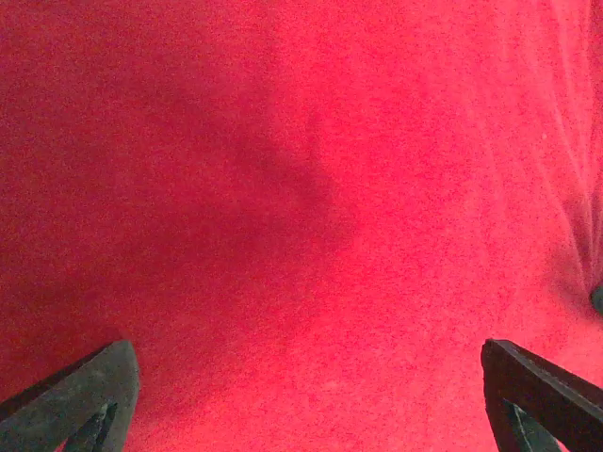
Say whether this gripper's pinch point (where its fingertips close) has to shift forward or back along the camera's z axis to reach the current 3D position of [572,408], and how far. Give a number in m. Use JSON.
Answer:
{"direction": "back", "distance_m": 0.033}

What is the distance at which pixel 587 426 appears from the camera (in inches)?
2.34

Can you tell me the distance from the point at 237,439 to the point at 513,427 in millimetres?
81

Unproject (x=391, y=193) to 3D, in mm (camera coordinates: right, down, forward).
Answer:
(35, -15, 152)

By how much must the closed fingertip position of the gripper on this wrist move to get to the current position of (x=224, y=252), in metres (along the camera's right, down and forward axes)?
(-0.025, -0.028, 0.017)

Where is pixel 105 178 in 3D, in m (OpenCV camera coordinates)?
(-0.051, -0.013, 0.093)

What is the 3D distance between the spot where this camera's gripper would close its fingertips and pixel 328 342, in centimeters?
4.3

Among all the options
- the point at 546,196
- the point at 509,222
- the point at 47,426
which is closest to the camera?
the point at 47,426

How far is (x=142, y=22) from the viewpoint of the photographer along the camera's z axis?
0.10 metres

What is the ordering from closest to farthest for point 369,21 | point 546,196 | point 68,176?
point 68,176, point 369,21, point 546,196

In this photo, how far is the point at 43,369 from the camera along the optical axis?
8.8 centimetres

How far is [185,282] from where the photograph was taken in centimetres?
10.6

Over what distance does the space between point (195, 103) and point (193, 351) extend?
7.2 cm

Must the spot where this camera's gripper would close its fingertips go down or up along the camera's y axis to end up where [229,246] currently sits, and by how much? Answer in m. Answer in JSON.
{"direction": "up", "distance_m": 0.029}

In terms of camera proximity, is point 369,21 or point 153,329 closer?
point 153,329

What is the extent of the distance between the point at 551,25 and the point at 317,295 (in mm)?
229

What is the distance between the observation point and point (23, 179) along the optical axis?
8.4cm

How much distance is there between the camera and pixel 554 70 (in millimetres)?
230

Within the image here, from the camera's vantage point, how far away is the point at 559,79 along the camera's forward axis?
0.772ft

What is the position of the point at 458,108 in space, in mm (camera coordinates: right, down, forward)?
(73, -57, 175)

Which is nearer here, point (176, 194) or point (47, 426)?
point (47, 426)

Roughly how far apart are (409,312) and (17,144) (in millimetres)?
147

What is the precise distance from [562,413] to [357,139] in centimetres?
10.4

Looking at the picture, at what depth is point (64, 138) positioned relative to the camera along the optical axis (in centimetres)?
8.8

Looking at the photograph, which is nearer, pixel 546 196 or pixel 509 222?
pixel 509 222

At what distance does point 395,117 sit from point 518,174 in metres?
0.11

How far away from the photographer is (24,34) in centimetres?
8.3
